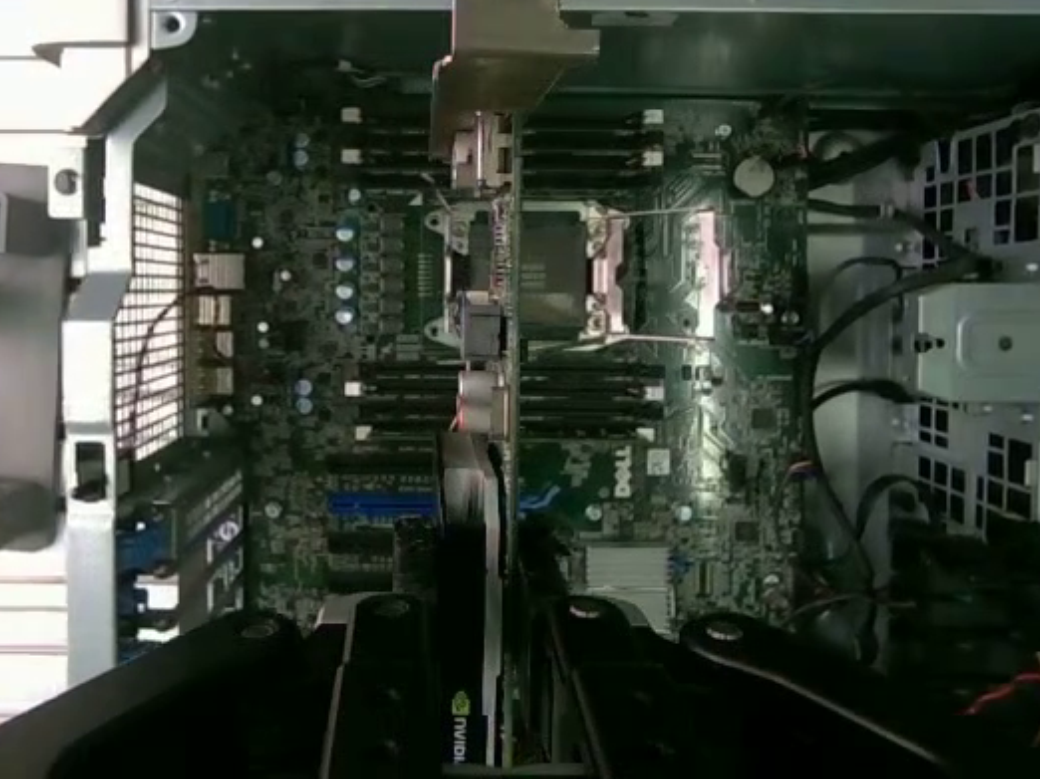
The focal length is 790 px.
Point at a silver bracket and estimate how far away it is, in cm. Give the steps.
Location: (991, 341)
Endpoints: (995, 285), (995, 401)
Size in pixels = 401 − 285 = 116 px
Actual size ≈ 4.7 cm
Depth = focal length × actual size / size in pixels = 790 × 4.7 / 116 = 32.0 cm
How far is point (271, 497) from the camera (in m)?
0.404
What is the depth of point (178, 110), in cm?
29.1
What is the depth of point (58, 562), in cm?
42.5
